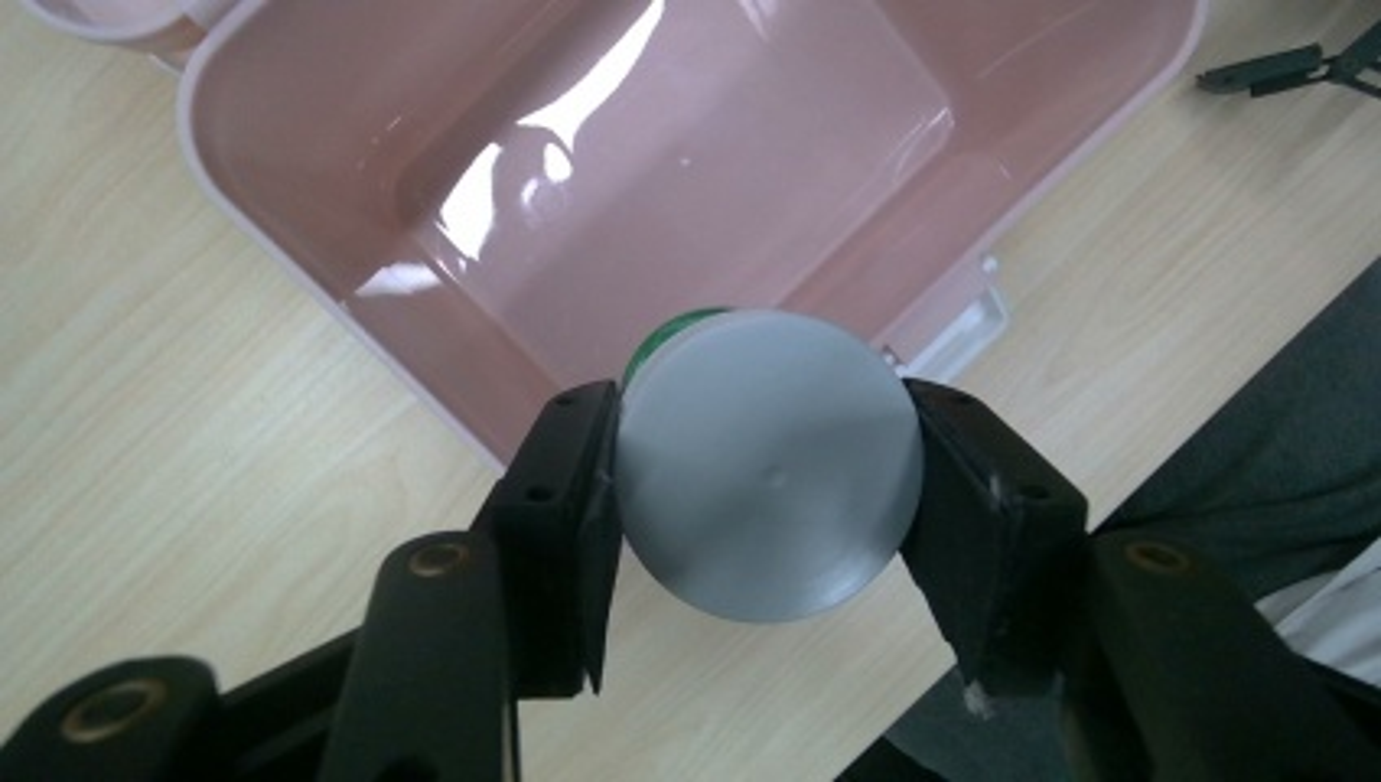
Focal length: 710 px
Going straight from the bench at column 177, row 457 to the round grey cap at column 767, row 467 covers 11.6 in.
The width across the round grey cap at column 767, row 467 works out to 1.6 in.
